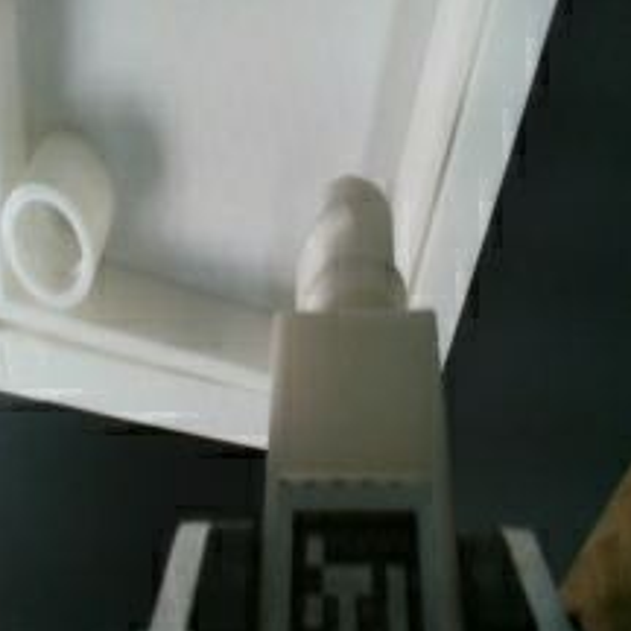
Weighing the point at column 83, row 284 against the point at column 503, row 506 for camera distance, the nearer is the point at column 83, row 284.
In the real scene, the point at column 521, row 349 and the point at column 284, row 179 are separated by 13cm, point to point.
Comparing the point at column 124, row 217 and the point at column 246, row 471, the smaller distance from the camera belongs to the point at column 124, row 217.
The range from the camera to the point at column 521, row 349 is 24cm.
